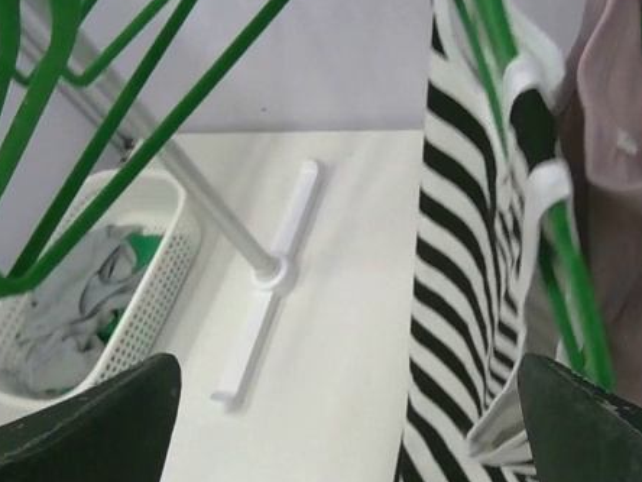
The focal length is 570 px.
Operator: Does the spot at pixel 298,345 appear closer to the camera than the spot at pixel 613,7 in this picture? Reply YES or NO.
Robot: NO
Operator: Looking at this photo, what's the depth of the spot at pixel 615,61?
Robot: around 28.5cm
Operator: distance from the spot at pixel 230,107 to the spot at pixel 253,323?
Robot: around 39.2cm
